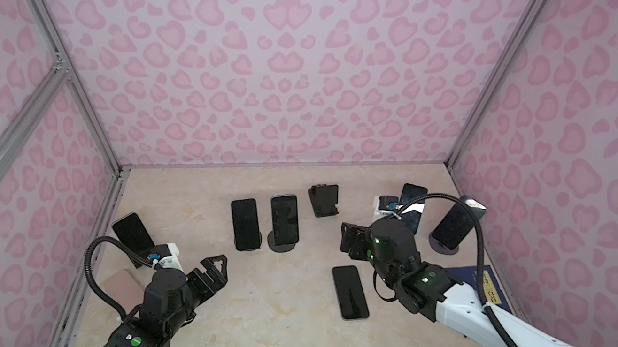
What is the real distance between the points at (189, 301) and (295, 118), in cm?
68.4
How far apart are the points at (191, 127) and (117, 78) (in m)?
0.256
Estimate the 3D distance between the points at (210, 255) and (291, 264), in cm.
23.5
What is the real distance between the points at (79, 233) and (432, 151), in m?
1.191
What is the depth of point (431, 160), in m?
1.272
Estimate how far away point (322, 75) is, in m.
1.015
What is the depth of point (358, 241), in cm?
72.1
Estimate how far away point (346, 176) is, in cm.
120.7
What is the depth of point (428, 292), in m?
0.562
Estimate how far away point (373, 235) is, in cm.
62.3
